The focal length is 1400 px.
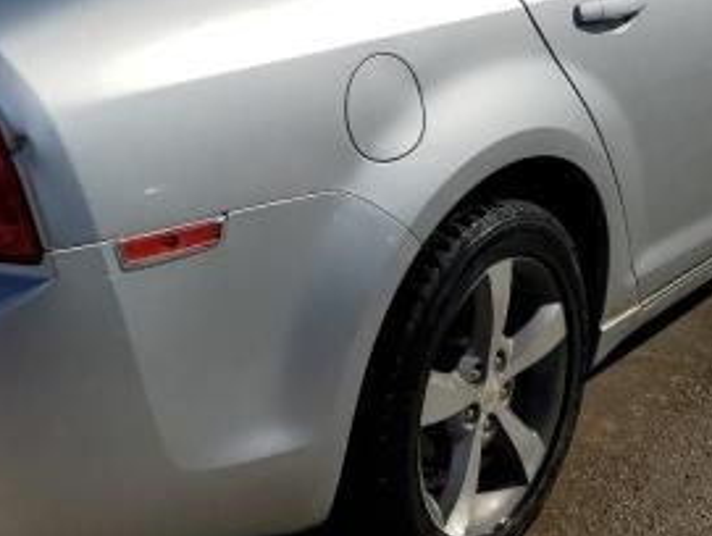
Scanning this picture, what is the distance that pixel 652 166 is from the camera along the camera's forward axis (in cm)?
291

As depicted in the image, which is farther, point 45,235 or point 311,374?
point 311,374

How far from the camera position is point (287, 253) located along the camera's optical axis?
2.04 metres

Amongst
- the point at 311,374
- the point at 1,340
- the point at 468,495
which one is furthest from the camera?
the point at 468,495

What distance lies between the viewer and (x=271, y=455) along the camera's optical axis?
6.95 feet

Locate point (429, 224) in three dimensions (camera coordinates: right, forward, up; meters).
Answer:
(0.12, 2.25, 0.07)

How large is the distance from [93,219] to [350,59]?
54cm

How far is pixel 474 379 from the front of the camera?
256cm

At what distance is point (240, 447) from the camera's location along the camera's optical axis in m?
2.07

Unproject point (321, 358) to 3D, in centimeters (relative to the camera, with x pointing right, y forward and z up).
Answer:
(-5, 213, -14)

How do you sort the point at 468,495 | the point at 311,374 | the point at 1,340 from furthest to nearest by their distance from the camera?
1. the point at 468,495
2. the point at 311,374
3. the point at 1,340

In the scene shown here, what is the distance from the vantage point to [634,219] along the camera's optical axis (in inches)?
114

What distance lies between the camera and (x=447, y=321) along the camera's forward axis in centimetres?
235

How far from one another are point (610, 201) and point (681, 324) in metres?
1.24

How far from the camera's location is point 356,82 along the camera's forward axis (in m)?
2.14

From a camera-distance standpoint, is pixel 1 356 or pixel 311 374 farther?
pixel 311 374

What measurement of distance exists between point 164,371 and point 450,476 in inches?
32.3

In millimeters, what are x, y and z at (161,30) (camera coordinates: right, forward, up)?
(-273, 1938, 334)

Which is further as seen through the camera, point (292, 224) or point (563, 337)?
point (563, 337)

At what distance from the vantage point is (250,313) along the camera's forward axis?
6.61ft

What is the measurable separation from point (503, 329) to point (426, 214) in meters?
0.44

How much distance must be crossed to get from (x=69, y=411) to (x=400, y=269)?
61 centimetres

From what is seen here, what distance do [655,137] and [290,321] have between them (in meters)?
1.13
